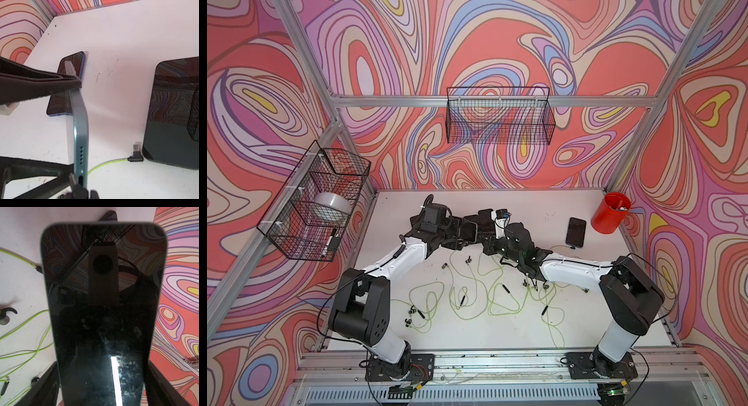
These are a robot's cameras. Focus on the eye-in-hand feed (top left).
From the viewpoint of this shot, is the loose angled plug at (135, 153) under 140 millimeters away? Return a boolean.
False
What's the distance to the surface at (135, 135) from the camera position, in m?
Estimated at 0.285 meters.
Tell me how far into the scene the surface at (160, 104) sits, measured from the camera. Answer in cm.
Around 28.5 centimeters.
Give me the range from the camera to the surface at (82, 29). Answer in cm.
About 51.1 centimeters from the camera.
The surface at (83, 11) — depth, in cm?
I'd say 60.3 centimeters.
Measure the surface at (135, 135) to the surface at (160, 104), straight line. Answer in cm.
Best guess: 5.6 centimeters.
